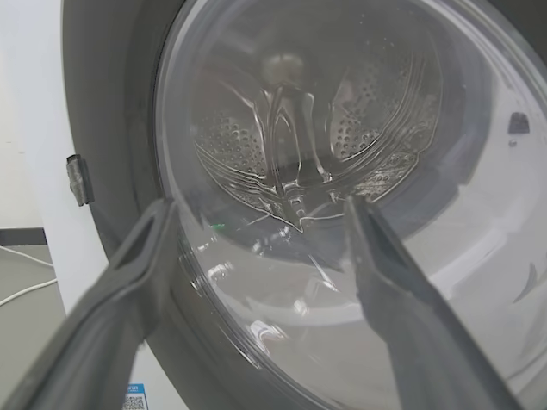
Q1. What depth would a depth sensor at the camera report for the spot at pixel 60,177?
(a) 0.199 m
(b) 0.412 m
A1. (b)

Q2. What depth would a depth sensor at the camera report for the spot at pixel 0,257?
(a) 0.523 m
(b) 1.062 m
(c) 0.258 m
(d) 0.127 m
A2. (b)

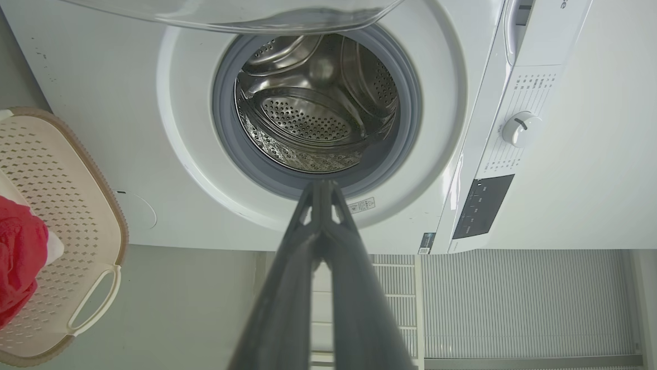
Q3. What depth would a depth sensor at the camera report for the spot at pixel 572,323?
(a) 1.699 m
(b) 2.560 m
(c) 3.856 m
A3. (a)

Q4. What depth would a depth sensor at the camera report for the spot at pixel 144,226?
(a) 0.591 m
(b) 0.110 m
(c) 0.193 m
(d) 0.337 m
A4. (a)

